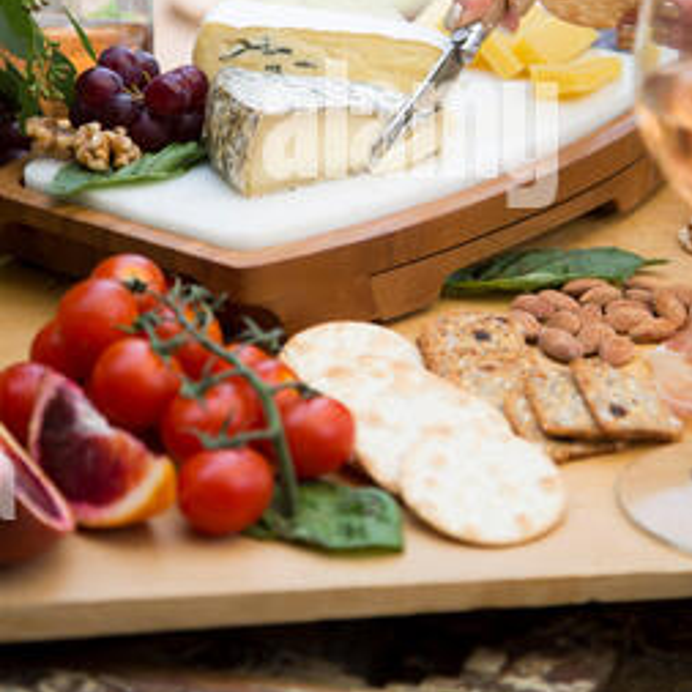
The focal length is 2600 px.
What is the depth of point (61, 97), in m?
1.23
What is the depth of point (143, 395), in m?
1.02
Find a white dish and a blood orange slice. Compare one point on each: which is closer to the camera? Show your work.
White dish: at (354, 201), depth ≈ 116.9 cm
Blood orange slice: at (97, 460), depth ≈ 99.7 cm
Comparison: 99.7 < 116.9
Closer to the camera: blood orange slice
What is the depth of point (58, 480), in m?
1.00
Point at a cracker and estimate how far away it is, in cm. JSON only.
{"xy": [482, 488], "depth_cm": 102.2}
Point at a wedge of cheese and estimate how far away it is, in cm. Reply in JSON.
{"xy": [315, 45], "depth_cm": 127.7}
